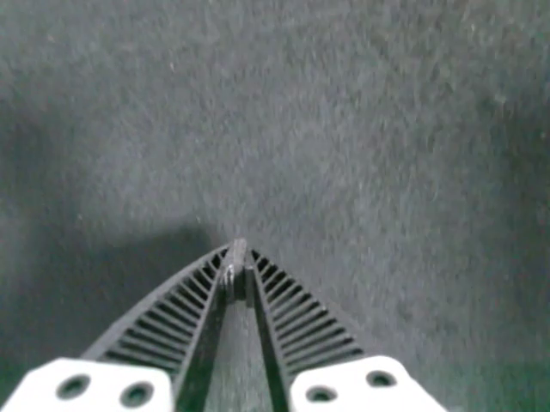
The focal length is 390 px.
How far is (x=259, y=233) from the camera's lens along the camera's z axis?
145mm

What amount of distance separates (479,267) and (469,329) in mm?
21

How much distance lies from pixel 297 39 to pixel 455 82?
0.064 m

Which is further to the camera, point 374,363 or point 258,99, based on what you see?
point 258,99

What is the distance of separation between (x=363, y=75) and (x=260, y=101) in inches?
1.63

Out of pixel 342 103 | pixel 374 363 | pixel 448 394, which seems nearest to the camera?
pixel 374 363

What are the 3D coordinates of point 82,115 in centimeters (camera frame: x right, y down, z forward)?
(-7.9, -3.7, 16.0)

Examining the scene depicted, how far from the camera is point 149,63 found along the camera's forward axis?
16.2 cm

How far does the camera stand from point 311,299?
0.100m

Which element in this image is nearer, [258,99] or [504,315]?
[504,315]

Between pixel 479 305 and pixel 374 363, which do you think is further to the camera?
pixel 479 305

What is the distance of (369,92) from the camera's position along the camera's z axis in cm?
15.1

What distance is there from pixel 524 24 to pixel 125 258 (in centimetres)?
17.8

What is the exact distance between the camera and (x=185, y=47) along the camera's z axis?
0.161m

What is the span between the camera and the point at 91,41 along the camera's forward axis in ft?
0.544

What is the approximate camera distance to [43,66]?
0.166 metres

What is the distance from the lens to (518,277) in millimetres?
134

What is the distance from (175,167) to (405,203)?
0.289 feet

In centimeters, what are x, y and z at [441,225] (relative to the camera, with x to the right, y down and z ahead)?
(6.0, 0.7, 14.0)

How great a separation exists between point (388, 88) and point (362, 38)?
0.024m

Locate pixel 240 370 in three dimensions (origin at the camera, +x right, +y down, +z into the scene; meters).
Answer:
(-0.012, 0.058, 0.137)

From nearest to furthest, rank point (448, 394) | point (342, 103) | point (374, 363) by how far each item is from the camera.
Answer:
point (374, 363) < point (448, 394) < point (342, 103)

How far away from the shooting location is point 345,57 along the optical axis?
0.155 m
